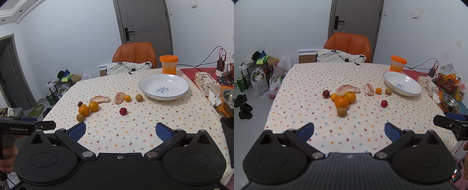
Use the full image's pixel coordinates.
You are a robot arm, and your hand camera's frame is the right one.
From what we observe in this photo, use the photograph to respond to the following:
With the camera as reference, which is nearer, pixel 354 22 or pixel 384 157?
pixel 384 157

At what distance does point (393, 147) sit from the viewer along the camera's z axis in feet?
0.221

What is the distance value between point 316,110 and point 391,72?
1.370 feet

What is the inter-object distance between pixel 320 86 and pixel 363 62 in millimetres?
665

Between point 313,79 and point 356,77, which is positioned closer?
point 313,79

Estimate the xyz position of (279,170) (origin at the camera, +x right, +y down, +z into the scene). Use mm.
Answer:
(-37, 38, 39)

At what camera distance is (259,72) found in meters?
1.216

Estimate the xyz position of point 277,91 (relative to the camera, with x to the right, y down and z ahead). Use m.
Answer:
(-1.020, -0.086, 1.277)

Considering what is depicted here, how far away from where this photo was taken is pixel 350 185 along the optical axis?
0.037 meters

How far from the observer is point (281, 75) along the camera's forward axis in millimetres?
1428

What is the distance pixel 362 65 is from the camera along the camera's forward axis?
63.9 centimetres

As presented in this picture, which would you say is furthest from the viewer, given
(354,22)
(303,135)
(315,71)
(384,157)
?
(354,22)

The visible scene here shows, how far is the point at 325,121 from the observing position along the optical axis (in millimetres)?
274

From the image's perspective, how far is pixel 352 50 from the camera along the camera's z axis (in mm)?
1024

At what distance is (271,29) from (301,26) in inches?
20.35

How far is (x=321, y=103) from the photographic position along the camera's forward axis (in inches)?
12.83

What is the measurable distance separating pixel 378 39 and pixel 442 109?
1689 millimetres

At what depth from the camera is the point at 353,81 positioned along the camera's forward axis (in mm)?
460

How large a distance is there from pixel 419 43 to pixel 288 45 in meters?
1.821

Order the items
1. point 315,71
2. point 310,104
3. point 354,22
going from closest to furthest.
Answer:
point 310,104 < point 315,71 < point 354,22

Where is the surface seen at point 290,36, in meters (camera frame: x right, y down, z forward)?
(-0.925, -0.949, 1.318)

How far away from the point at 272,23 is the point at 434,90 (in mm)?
2080

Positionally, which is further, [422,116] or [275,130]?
[422,116]
